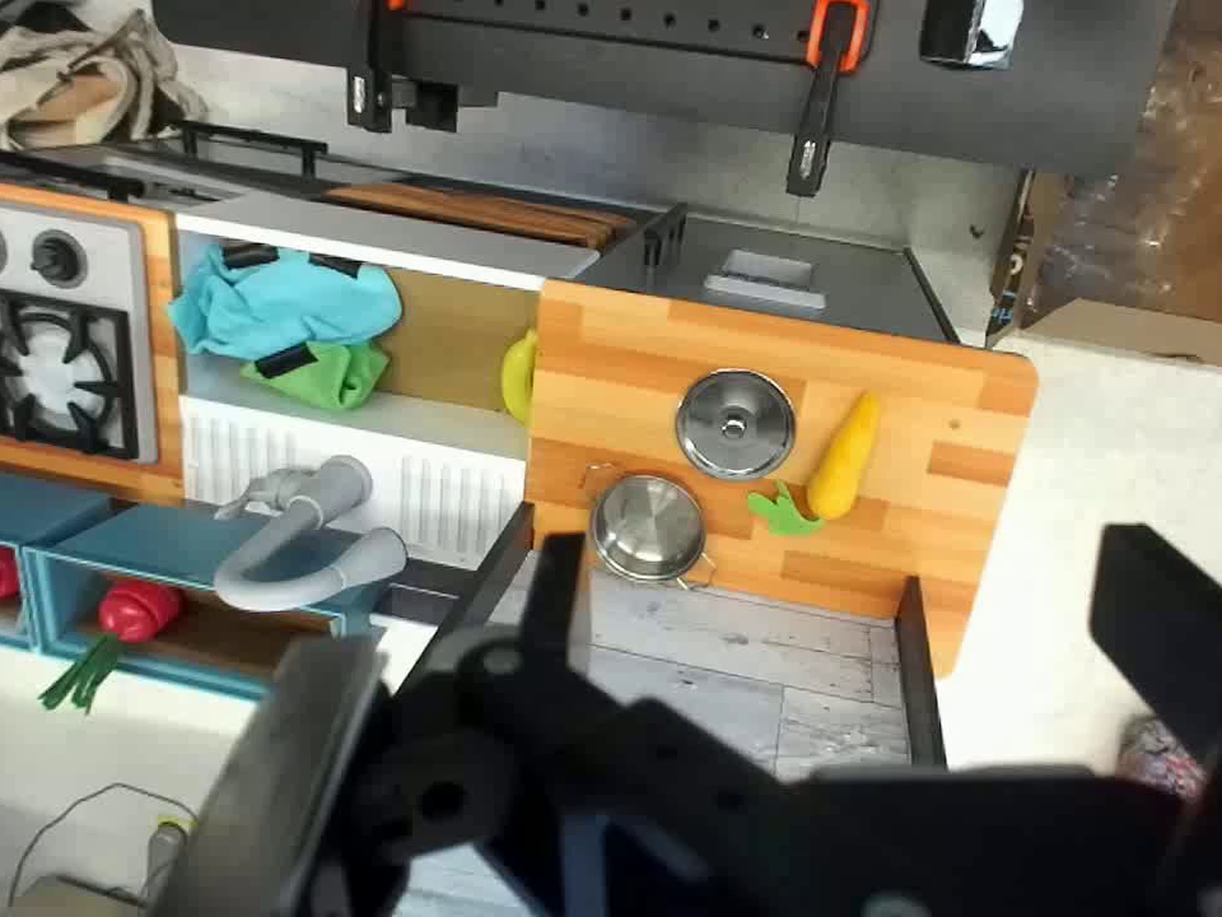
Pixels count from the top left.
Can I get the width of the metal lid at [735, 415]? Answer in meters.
0.096 meters
